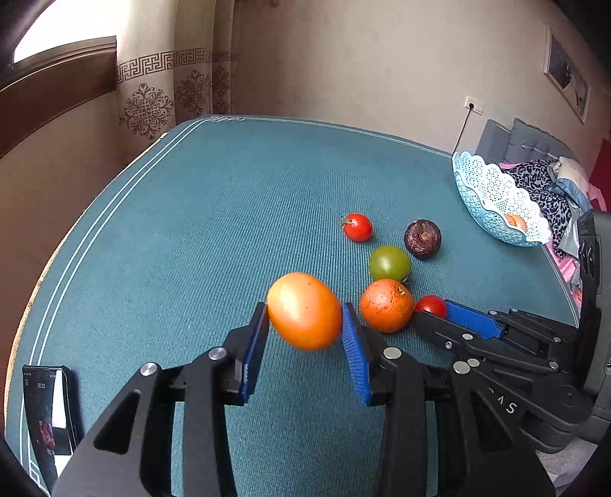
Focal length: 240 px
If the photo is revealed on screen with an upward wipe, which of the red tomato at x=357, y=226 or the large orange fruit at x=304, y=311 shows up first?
The large orange fruit.
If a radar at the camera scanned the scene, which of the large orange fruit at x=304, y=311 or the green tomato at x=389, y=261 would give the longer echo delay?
The green tomato.
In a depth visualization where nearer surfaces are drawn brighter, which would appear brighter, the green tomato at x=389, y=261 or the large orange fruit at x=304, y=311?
The large orange fruit.
